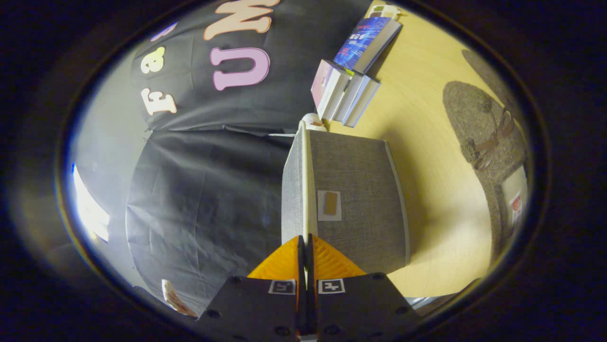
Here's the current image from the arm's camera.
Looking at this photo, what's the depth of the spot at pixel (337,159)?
Maybe 21.0 cm.

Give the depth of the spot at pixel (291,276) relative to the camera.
The depth is 7.7 cm.

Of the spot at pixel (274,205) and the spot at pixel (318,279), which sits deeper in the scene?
That's the spot at pixel (274,205).

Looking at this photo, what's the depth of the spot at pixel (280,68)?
Roughly 57.7 cm from the viewpoint.

